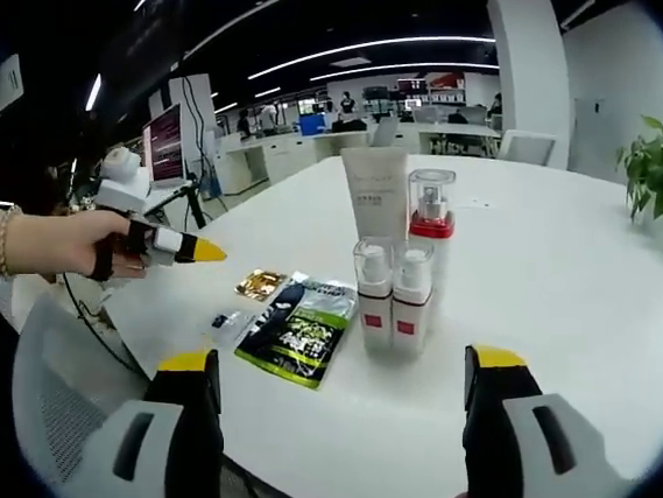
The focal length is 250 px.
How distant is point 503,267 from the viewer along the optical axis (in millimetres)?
307

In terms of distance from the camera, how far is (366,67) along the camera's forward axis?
4576 mm

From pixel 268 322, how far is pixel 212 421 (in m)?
0.24

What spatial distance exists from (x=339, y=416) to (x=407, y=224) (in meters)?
0.19

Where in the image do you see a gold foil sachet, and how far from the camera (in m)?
(259, 283), 0.381 m

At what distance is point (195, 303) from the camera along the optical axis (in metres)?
0.35

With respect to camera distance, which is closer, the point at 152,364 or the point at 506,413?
the point at 506,413

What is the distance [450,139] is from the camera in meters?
2.88

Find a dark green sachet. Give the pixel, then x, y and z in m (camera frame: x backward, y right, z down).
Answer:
[301, 332], at (-0.275, -0.036, 0.098)

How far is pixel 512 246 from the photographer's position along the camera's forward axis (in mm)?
343

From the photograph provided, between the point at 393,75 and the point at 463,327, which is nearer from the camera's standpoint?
the point at 463,327

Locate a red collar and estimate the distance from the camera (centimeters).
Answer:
(431, 229), 18.8 centimeters

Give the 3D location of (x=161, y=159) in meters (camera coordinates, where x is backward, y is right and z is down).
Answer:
(-0.627, -0.562, -0.287)

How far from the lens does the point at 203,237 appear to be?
1.934 ft

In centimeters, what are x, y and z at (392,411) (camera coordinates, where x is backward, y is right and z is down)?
(-18.0, 5.2, 14.5)

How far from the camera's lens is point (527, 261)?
0.992 ft

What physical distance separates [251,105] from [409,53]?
399.2 cm

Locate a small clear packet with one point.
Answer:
(226,323)

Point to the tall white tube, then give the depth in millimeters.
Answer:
(374, 201), 216 millimeters

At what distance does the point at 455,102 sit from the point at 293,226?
5.99 metres

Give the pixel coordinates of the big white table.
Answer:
[578,276]

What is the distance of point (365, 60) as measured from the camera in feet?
14.51

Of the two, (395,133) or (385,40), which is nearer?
(395,133)
